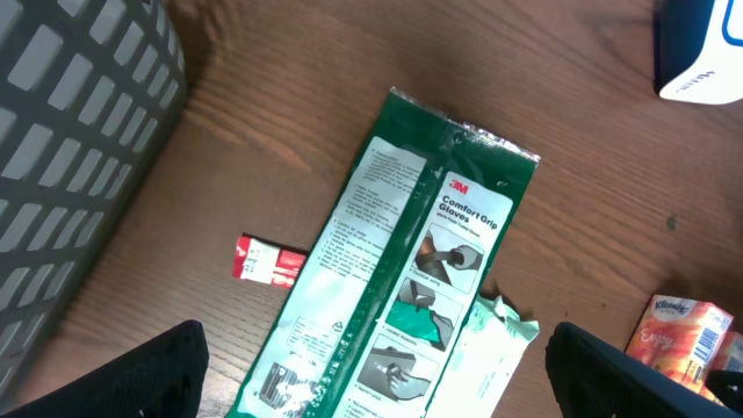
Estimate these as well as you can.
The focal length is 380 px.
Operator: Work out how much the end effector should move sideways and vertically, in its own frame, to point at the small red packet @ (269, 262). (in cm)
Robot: left by 8 centimetres and down by 10 centimetres
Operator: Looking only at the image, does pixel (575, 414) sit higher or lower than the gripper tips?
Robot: lower
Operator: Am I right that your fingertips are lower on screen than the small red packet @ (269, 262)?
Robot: yes
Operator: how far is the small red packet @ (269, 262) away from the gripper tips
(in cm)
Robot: 22 centimetres
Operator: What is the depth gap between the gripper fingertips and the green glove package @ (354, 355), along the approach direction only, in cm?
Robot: 14 centimetres
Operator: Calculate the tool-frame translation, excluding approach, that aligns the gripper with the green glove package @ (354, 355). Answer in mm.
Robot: left by 14 millimetres and down by 152 millimetres
